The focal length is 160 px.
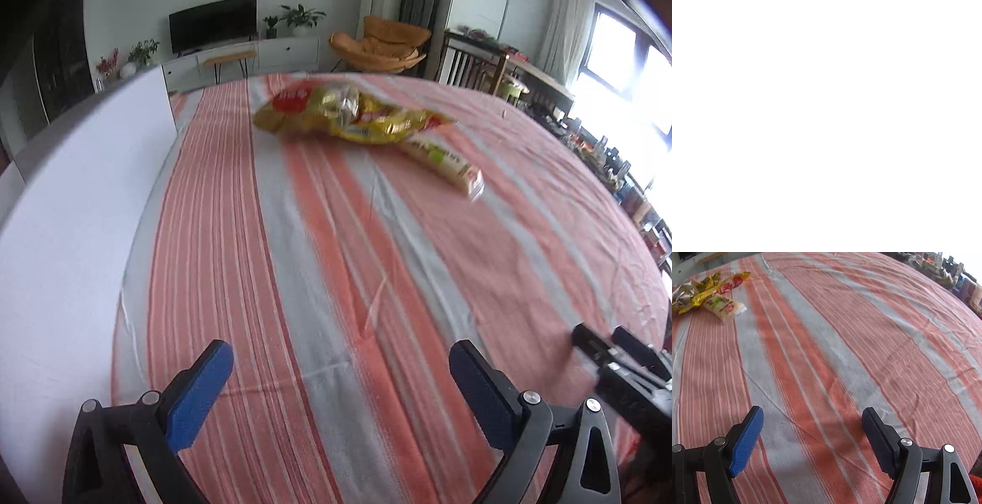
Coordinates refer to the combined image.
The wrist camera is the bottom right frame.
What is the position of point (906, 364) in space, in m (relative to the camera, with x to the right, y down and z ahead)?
(0.088, -0.013, 0.164)

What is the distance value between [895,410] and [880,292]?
0.717 ft

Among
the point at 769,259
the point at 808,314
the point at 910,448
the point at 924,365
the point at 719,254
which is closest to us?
the point at 910,448

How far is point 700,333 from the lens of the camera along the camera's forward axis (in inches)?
6.93

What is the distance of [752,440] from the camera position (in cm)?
9.0

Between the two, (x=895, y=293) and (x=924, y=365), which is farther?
(x=895, y=293)

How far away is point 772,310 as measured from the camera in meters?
0.204

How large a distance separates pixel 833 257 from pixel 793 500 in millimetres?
511

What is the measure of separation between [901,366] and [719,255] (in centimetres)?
282.5

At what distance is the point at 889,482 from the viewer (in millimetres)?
101

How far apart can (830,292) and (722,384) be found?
21.1 cm

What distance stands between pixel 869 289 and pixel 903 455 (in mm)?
273

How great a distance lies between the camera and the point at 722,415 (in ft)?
0.393

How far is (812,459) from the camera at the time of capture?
11.0 cm

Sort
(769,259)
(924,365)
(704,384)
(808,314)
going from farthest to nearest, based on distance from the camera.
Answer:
(769,259)
(808,314)
(924,365)
(704,384)

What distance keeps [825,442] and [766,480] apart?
0.180 ft

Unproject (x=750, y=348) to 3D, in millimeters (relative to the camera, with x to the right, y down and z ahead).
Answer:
(-84, -32, 164)

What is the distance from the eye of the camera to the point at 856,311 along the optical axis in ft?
0.689

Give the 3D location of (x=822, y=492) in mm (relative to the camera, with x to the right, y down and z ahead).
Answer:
(-1, 83, 96)

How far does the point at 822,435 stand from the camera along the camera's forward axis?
4.75 inches

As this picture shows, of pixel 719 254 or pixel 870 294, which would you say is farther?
pixel 719 254

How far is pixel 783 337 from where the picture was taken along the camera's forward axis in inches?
6.90

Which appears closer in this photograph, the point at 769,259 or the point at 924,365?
the point at 924,365
